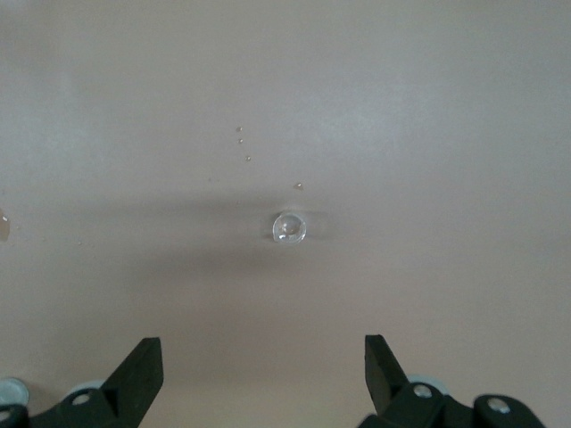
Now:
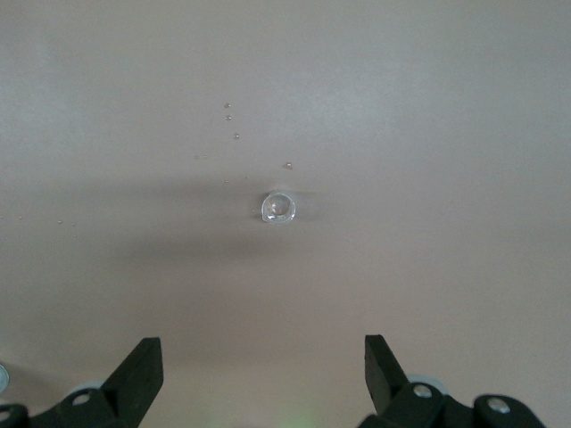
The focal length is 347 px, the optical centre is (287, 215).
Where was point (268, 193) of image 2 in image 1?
[280, 213]
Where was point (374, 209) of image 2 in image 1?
[384, 228]
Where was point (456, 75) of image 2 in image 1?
[463, 94]
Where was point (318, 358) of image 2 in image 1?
[331, 378]
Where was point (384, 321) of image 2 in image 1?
[398, 340]
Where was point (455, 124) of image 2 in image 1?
[464, 142]
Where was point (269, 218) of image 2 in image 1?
[280, 237]
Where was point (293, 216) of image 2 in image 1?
[303, 235]
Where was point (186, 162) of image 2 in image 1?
[200, 184]
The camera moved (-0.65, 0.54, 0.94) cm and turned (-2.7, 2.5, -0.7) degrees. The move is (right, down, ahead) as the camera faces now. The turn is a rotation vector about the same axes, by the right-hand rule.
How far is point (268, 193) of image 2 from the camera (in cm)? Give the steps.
Match in image 1: (280, 213)
Lens distortion: small
With the camera's turn undone = (280, 213) rotated by (2.7, -2.5, 0.7) degrees = (265, 196)
Shift in x = 265 − 268 = -3 px, too small to triangulate
Depth by eye ≈ 57.4 cm
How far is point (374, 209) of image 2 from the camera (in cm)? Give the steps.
Match in image 1: (384, 228)
Lens distortion: small
With the camera's turn undone = (384, 228) rotated by (2.7, -2.5, 0.7) degrees = (368, 213)
Shift in x = 368 − 374 = -6 px, too small to triangulate
Depth by eye ≈ 58.1 cm
